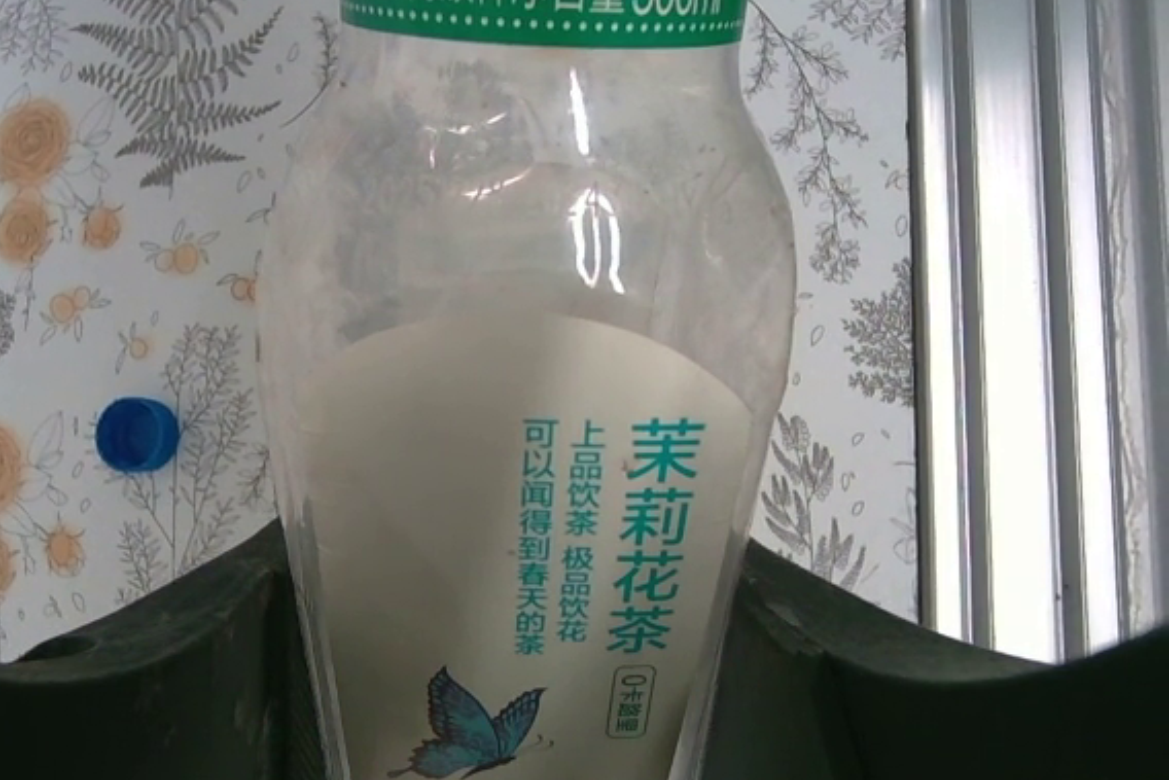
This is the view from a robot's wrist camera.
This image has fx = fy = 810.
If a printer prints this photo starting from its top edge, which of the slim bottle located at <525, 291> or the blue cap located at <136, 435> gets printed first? The slim bottle
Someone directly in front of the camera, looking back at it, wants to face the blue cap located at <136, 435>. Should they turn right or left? Right
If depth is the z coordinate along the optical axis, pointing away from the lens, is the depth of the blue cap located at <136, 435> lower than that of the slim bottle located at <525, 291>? No
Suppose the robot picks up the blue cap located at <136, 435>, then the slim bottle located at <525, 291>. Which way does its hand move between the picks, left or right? Right
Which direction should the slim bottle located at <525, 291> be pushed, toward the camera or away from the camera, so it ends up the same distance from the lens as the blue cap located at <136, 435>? Away from the camera
